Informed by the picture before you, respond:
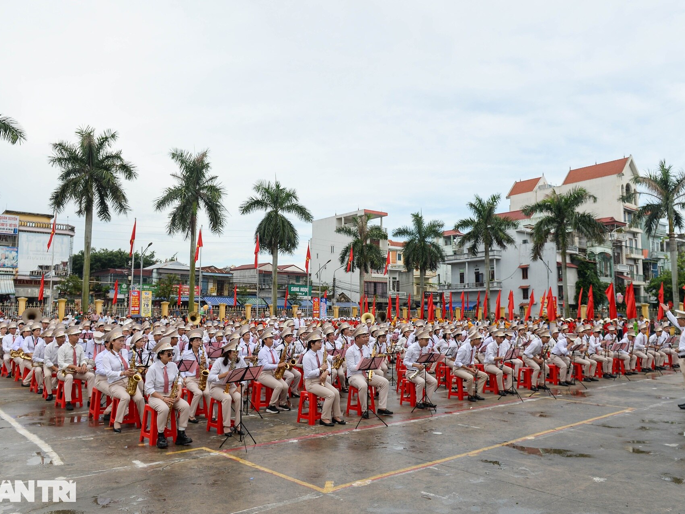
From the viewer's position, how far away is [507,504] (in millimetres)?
6137

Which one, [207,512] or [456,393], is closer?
[207,512]

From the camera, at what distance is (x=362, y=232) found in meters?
48.3

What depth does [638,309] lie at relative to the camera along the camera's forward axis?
50704 mm

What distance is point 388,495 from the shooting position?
21.1 feet

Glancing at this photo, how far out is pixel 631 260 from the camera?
62.6 m

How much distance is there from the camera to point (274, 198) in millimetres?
37430

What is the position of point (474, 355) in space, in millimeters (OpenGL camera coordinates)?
(3602, -2671, -14157)

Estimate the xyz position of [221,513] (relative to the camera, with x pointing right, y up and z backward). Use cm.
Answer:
(-134, -284, -583)

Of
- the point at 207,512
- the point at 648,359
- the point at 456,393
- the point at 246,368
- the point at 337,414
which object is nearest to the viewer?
the point at 207,512

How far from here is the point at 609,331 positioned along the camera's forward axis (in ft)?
63.4

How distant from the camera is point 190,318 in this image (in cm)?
1612

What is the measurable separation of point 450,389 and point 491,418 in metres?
2.72

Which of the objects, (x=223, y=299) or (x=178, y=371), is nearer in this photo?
(x=178, y=371)

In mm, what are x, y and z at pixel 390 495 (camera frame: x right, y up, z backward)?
(598, -2939, -6441)

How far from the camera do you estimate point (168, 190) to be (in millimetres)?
33444

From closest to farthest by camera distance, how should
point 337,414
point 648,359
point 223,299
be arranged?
1. point 337,414
2. point 648,359
3. point 223,299

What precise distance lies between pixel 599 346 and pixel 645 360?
3164 mm

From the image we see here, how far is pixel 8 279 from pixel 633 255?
67615 millimetres

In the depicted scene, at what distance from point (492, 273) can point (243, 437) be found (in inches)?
2182

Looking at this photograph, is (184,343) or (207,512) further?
(184,343)

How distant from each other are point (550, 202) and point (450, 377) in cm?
3031

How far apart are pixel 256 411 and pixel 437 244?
136 feet
